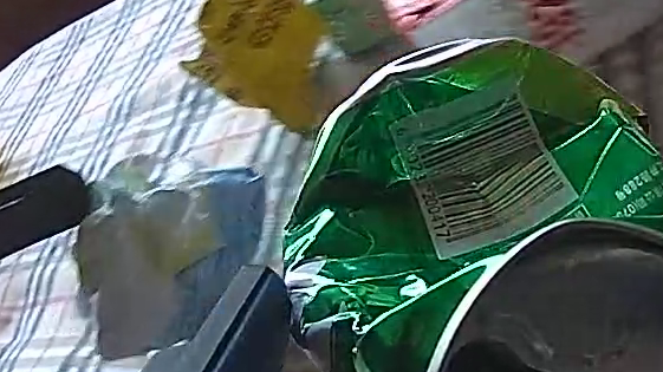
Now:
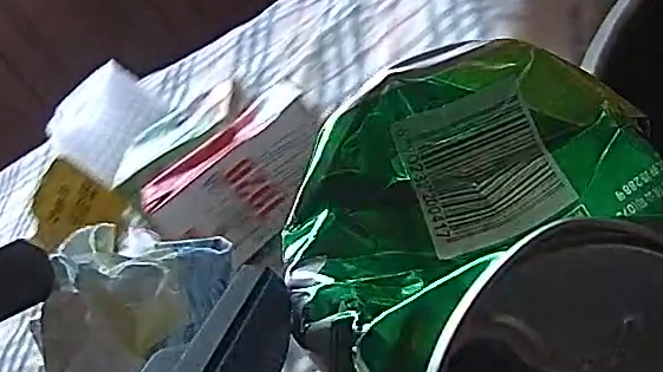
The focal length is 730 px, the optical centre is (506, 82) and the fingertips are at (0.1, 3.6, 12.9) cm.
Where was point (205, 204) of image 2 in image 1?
[487, 17]
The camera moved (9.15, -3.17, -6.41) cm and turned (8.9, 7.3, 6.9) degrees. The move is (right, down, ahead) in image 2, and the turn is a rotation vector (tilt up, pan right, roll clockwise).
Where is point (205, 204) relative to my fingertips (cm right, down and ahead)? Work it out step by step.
Same point in image 1: (487, 17)
Lens distortion: too large to triangulate
Estimated depth ≈ 28.2 cm
Right of the camera ≈ -12.5 cm
Down from the camera ≈ 5.1 cm
From the fingertips = (right, down, depth) - fingertips = (-12.5, 5.1, 28.2) - (0.1, 3.6, 12.9) = (-12.6, 1.5, 15.3) cm
Is that point where the fingertips would close? no
